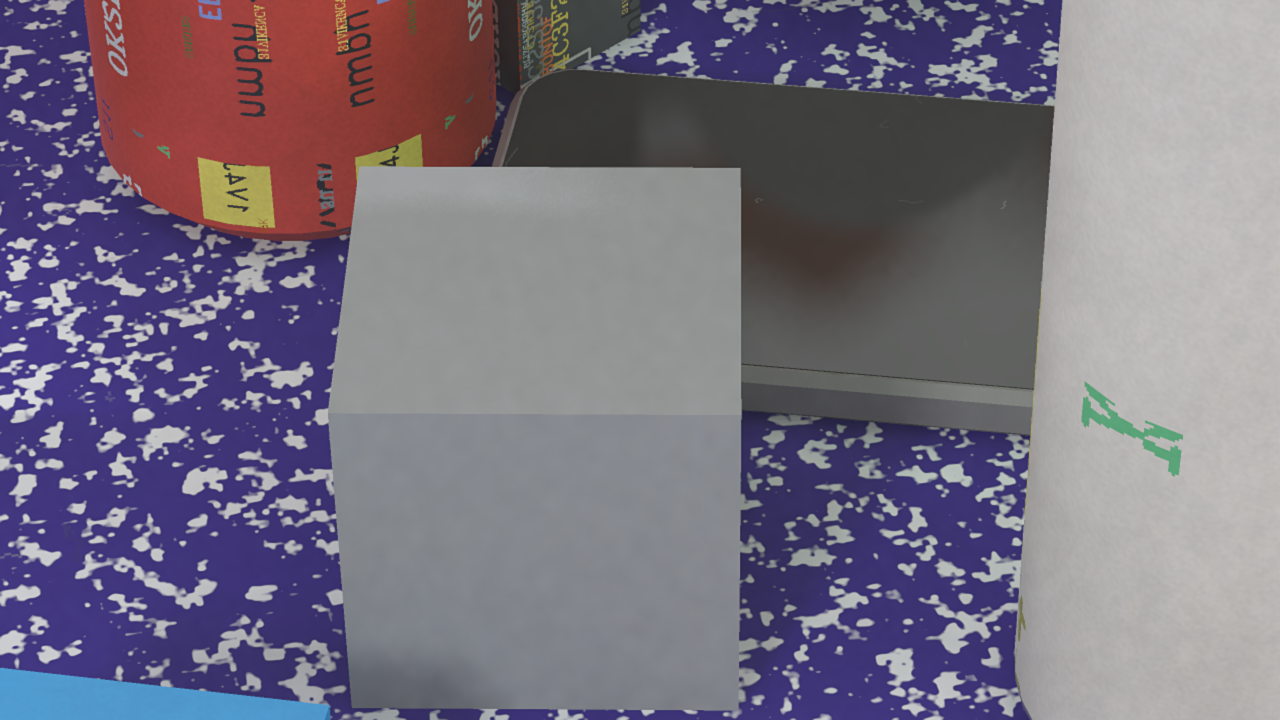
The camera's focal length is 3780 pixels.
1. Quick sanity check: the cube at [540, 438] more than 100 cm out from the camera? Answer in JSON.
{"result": false}
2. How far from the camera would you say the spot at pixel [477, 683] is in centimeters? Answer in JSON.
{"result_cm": 49}
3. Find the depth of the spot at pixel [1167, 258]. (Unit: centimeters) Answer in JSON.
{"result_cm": 42}
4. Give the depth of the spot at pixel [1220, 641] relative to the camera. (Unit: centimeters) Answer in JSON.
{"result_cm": 45}
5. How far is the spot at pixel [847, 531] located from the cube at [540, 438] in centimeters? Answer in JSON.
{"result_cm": 7}
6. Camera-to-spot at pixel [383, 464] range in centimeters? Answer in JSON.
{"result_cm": 46}
